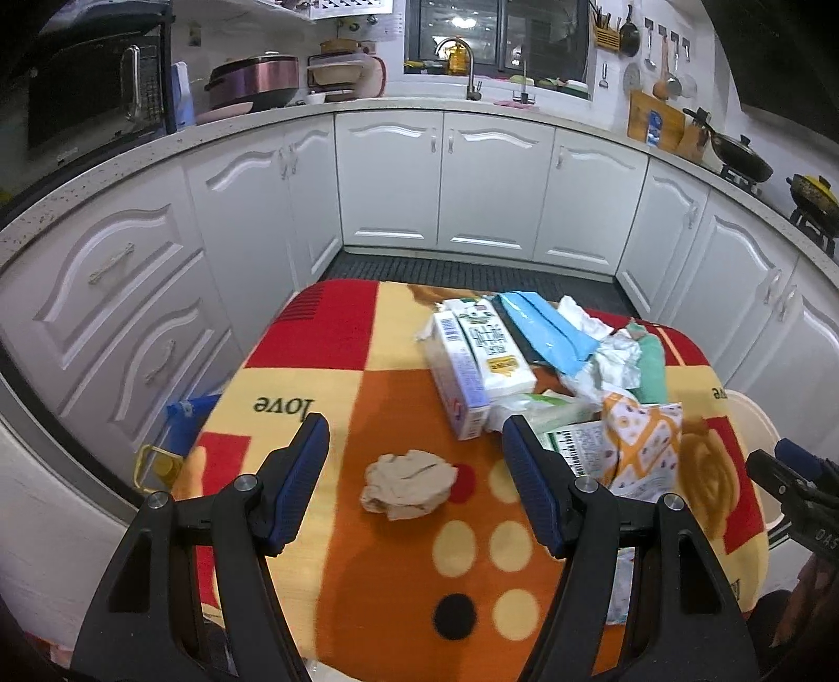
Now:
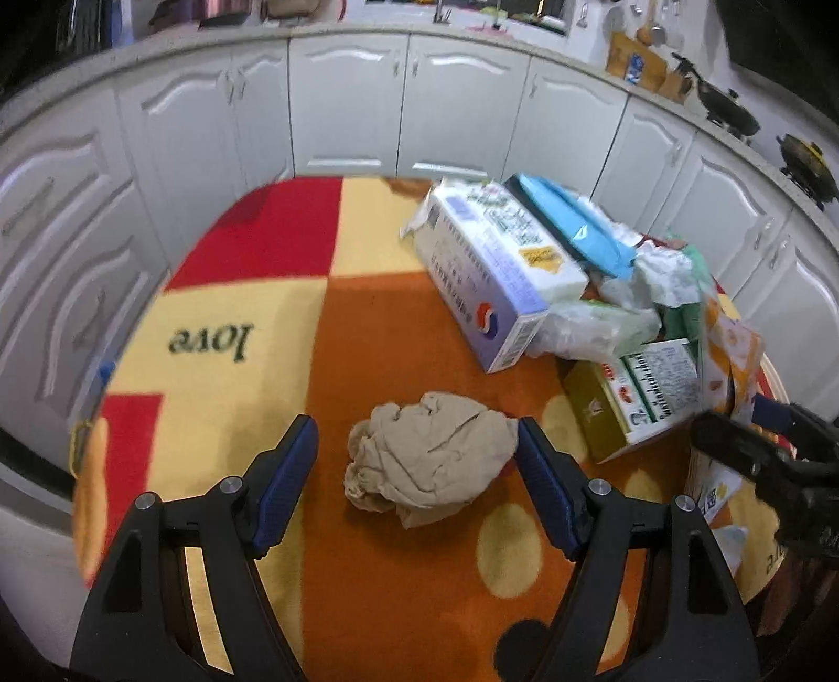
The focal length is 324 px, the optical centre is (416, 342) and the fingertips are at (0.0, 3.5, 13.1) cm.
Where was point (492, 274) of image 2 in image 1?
[458, 381]
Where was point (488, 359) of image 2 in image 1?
[458, 432]
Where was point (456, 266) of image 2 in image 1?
[444, 370]
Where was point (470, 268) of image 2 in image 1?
[449, 374]
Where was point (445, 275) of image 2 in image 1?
[439, 375]
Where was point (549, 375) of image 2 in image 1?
[496, 445]
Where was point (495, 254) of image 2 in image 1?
[464, 366]
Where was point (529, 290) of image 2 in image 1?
[480, 392]
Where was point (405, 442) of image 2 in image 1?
[391, 472]
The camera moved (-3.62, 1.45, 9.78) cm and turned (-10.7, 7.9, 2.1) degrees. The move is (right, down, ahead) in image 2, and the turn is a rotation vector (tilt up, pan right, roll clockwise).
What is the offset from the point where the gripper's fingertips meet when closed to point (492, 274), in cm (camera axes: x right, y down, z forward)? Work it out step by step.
Match in image 1: (458, 381)
Lens distortion: small
With the camera's turn undone = (458, 381) rotated by (10.7, -7.9, -2.1) degrees = (413, 319)
Parallax in x = 413 − 492 = -79 px
Pixels from centre = 413 − 416 = -3 px
Depth = (focal length × move right − pixels from centre × move ahead) / parallax = (324 × (-3.62) − (-3) × 9.78) / (-79) = (-1172.88 − (-29.34)) / (-79) = -1143.54 / (-79) = 14.5 cm
Right of the camera = (x − centre x) × depth / focal length = (492 − 416) × 14.5 / 324 = 3.4 cm
Down from the camera = (y − centre y) × depth / focal length = (274 − 342) × 14.5 / 324 = -3.0 cm
Offset = (right, down, depth) − fingertips = (3.4, -3.0, 14.5) − (0.0, 3.5, 13.1) = (3.4, -6.5, 1.4) cm
Between the fingers? no
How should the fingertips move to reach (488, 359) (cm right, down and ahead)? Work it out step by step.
Match in image 1: (458, 432)
Lens distortion: small
With the camera's turn undone = (458, 432) rotated by (10.7, -7.9, -2.1) degrees = (414, 368)
Parallax in x = 414 − 488 = -74 px
Pixels from centre = 414 − 416 = -2 px
Depth = (focal length × move right − pixels from centre × move ahead) / parallax = (324 × (-3.62) − (-2) × 9.78) / (-74) = (-1172.88 − (-19.56)) / (-74) = -1153.32 / (-74) = 15.6 cm
Right of the camera = (x − centre x) × depth / focal length = (488 − 416) × 15.6 / 324 = 3.5 cm
Down from the camera = (y − centre y) × depth / focal length = (359 − 342) × 15.6 / 324 = 0.8 cm
Offset = (right, down, depth) − fingertips = (3.5, 0.8, 15.6) − (0.0, 3.5, 13.1) = (3.5, -2.7, 2.5) cm
Between the fingers? no
